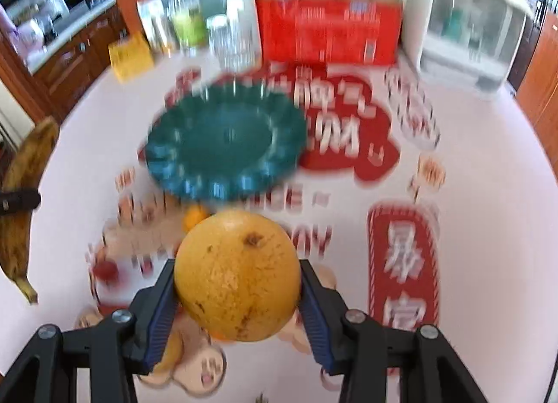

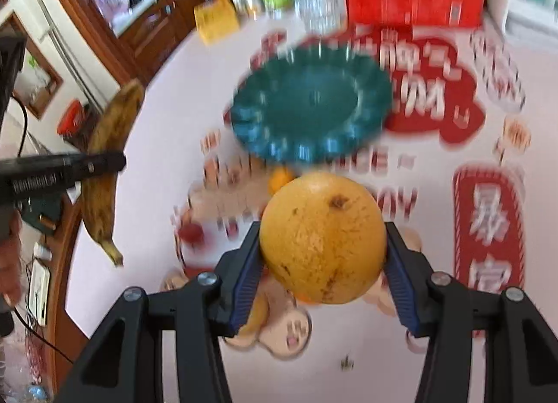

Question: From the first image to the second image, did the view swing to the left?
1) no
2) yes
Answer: 2)

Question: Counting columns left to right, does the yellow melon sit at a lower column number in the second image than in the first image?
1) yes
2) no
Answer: 2)

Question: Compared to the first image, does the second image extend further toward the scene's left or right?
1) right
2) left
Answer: 2)

